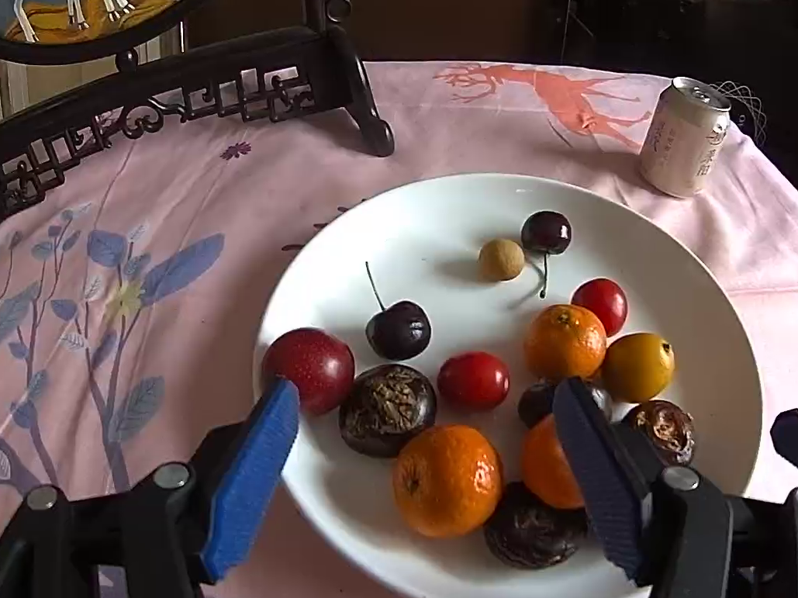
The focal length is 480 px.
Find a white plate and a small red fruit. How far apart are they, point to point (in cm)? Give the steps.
White plate: at (422, 234), depth ≈ 28.9 cm
Small red fruit: at (309, 357), depth ≈ 18.6 cm
Difference in the image plane ≈ 7.1 cm
Depth difference = 28.9 - 18.6 = 10.3 cm
Total distance = √(difference in the image plane² + depth difference²) = √(7.1² + 10.3²) = 12.5 cm
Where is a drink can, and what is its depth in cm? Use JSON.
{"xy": [689, 126], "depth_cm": 32.1}
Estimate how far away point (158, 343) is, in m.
0.235
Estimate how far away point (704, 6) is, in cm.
85.5
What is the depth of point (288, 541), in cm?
17.3
